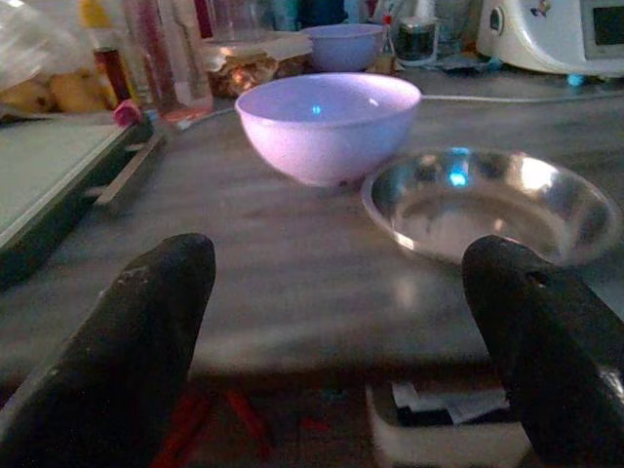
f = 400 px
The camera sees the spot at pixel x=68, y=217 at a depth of 293 mm.
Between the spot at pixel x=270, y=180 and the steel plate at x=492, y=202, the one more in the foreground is the steel plate at x=492, y=202.
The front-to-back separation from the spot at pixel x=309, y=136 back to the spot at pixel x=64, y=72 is 180 mm.
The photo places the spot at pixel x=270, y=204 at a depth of 311 mm.
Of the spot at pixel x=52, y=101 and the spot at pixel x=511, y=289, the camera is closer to the spot at pixel x=511, y=289.
